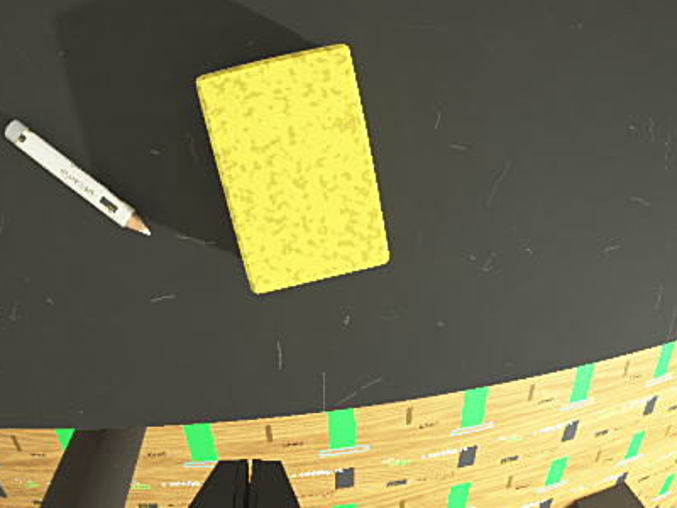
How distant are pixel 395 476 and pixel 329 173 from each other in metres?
1.24

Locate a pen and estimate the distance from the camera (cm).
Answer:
(73, 176), 20.1 cm

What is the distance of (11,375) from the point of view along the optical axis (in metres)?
0.24

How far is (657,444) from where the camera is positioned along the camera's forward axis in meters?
1.44

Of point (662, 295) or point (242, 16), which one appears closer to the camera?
point (242, 16)

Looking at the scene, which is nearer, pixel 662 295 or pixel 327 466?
pixel 662 295

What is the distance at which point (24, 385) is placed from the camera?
24.1 centimetres

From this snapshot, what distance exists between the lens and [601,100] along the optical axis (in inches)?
9.52

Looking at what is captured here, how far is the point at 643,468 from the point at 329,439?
4.329ft

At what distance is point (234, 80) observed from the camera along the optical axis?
17.5 centimetres

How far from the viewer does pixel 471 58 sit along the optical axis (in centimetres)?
22.4

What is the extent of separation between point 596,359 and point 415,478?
1.10 metres

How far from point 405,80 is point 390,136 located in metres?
0.03

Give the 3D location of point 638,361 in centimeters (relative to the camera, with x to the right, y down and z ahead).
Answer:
(93.9, 31.8, 125.7)

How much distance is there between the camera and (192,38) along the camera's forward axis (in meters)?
0.20

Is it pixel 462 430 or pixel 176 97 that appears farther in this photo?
pixel 462 430

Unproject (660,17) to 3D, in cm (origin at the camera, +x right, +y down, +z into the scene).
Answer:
(20.8, -14.9, 23.0)

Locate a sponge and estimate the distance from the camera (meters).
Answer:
(295, 166), 0.190 meters

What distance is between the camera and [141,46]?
0.20 m
